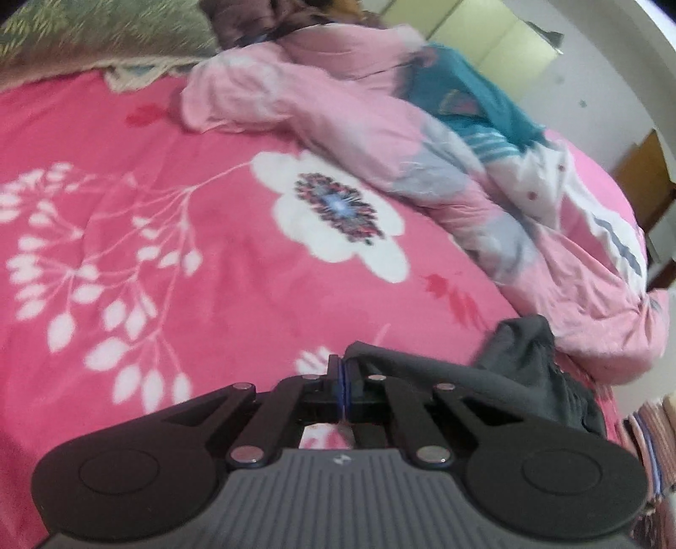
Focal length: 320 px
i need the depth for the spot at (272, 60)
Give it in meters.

0.363

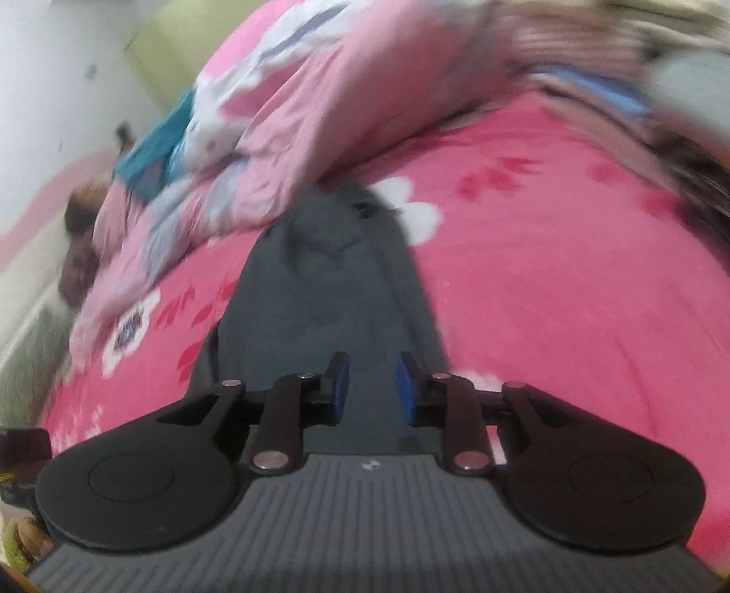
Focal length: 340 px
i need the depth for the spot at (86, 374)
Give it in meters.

0.616

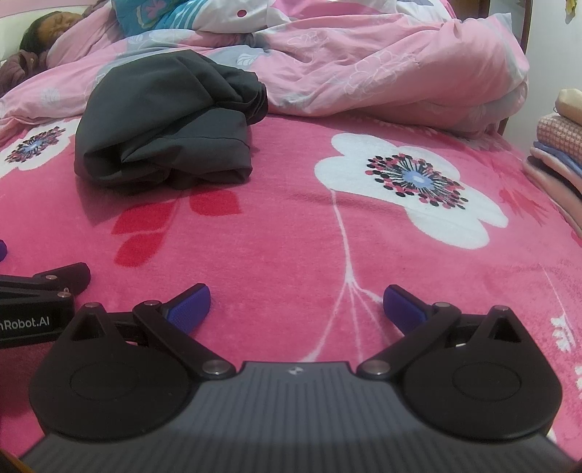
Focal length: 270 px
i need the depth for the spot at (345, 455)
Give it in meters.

0.033

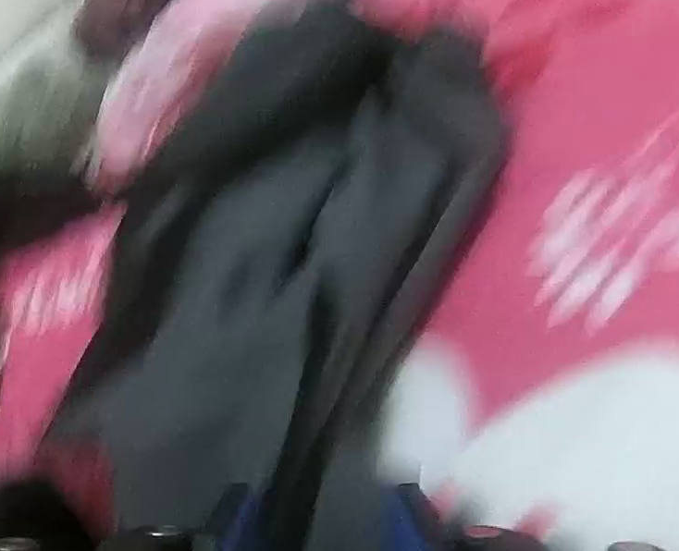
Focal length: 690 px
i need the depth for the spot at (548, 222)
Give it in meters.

0.284

